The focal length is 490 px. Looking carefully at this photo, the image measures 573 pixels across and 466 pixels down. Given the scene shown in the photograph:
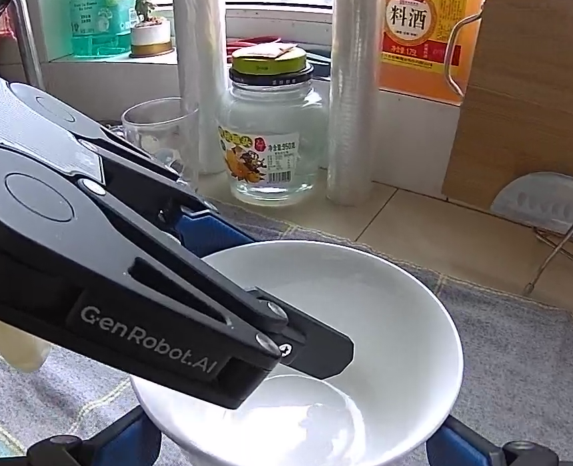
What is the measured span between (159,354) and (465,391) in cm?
26.3

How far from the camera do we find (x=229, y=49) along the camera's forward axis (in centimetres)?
62.2

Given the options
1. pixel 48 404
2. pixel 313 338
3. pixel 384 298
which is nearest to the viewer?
pixel 313 338

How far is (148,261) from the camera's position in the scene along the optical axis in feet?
0.324

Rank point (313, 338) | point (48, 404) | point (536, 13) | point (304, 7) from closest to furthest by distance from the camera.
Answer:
point (313, 338) < point (48, 404) < point (536, 13) < point (304, 7)

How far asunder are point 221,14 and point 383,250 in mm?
297

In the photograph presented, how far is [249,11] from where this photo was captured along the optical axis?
653mm

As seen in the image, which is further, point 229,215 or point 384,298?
point 229,215

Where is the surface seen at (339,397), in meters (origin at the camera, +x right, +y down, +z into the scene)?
(0.018, 0.055, 0.161)

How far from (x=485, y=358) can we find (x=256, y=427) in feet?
0.757

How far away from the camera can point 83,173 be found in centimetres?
11.6

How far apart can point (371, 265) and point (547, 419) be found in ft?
0.661

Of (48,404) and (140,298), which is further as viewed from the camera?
(48,404)

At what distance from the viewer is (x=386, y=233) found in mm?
461

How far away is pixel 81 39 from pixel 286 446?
29.94 inches

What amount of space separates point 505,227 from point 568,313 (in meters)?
0.135

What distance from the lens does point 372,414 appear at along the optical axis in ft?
0.497

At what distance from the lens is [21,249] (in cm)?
7.2

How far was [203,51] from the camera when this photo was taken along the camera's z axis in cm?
49.6

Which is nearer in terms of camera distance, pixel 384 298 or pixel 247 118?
pixel 384 298

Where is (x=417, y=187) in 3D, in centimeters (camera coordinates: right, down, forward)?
(14.1, -5.1, 52.4)

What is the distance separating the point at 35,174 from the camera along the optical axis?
93 millimetres

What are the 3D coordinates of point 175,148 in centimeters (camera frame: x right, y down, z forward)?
(-10.7, -8.3, 47.0)
